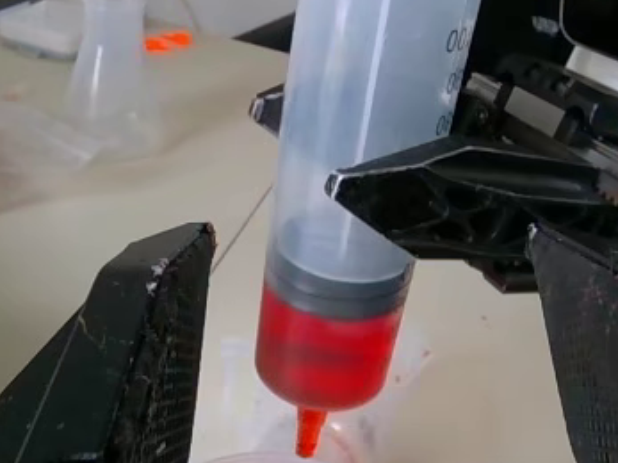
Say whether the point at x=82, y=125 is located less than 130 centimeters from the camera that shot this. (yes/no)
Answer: yes
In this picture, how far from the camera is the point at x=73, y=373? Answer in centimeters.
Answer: 6.7 centimeters
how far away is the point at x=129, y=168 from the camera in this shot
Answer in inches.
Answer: 22.7 inches
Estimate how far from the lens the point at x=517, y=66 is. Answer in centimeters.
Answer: 18.8 centimeters
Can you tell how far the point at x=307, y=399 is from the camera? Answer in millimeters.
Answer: 190 millimeters
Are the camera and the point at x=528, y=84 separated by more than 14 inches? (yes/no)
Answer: no
